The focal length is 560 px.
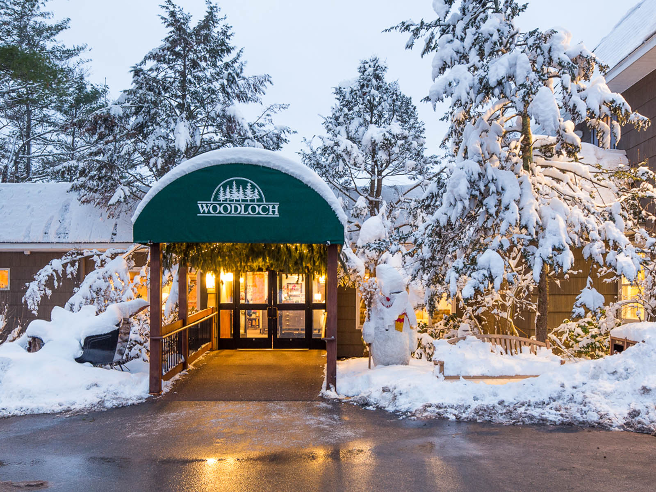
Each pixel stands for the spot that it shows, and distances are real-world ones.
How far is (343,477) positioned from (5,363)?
5875 mm

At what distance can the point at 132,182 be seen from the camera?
45.2ft

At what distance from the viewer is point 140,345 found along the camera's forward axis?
10797mm

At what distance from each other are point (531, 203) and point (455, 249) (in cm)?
152

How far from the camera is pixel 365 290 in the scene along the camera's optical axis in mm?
9710

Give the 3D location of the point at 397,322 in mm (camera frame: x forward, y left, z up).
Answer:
(9600, -1209, -1328)

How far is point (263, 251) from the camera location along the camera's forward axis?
393 inches

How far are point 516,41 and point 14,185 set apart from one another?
43.7 ft

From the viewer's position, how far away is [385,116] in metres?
15.0

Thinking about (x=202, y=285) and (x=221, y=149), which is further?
(x=202, y=285)

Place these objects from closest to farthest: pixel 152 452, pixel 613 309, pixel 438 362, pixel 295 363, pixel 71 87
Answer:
pixel 152 452 < pixel 438 362 < pixel 613 309 < pixel 295 363 < pixel 71 87

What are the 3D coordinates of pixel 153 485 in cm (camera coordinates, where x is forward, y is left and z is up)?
(494, 154, -211)

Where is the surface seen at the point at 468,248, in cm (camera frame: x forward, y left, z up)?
(907, -230, -4)

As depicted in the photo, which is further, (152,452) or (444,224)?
(444,224)

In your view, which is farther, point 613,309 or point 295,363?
point 295,363

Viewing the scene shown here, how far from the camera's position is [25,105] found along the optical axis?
71.9 ft

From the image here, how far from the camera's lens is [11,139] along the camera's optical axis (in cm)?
2247

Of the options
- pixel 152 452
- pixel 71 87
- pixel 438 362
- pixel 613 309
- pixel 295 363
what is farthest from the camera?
pixel 71 87

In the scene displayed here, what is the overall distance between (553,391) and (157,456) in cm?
493

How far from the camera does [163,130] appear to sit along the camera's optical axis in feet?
43.9

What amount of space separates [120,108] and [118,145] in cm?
92

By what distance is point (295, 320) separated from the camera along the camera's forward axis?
537 inches

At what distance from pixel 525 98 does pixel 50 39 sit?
20430 millimetres
